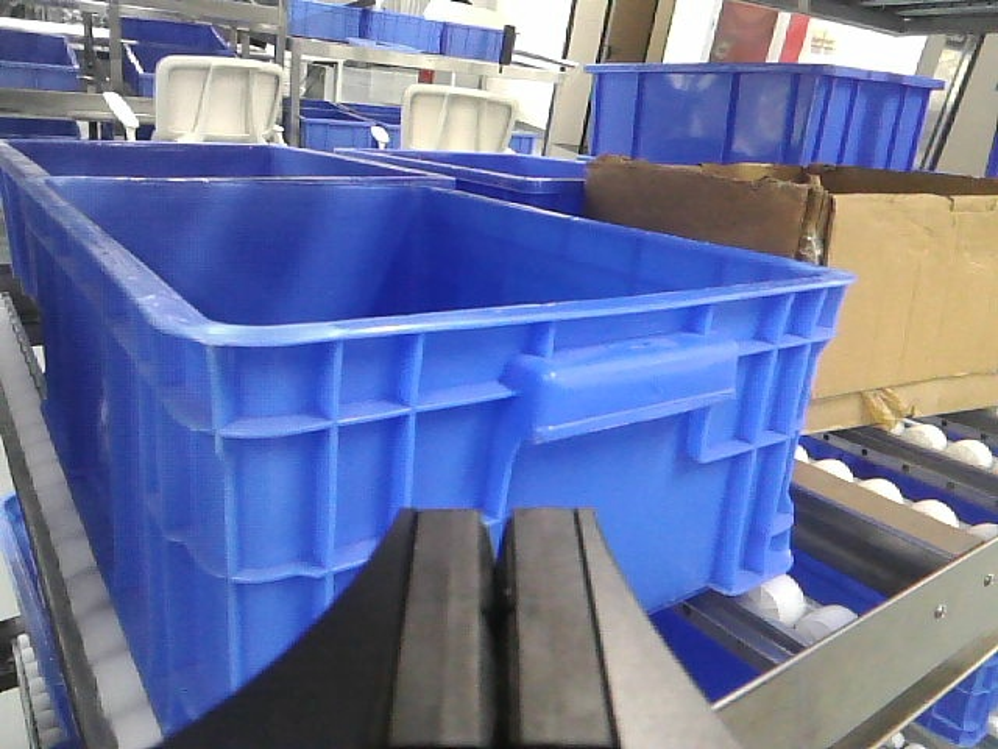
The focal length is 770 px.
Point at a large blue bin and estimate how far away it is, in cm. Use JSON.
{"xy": [421, 326], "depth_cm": 23.4}
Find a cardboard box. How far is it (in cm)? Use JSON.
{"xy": [874, 267], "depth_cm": 57.0}
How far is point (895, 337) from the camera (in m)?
0.61
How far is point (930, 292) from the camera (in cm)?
61.2
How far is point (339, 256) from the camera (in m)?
0.64
